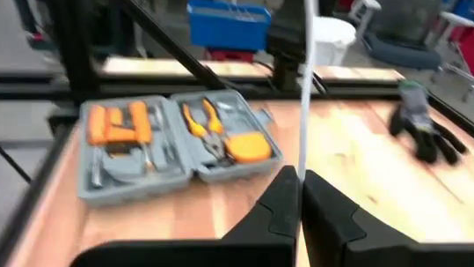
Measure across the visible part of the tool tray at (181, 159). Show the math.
Physical size ≈ 24.8 cm
Edge pixels: (81, 154), (272, 138)
Apparent size = √((272 − 81)² + (154 − 138)²) = 192 px
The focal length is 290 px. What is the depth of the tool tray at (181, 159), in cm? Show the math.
Depth = focal length × physical size / apparent size = 290 × 24.8 / 192 = 37.5 cm
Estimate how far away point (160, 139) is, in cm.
39.9
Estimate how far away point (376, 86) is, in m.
0.68
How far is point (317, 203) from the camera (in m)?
0.08
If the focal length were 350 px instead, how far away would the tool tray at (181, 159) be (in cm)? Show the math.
Depth = focal length × physical size / apparent size = 350 × 24.8 / 192 = 45.2 cm
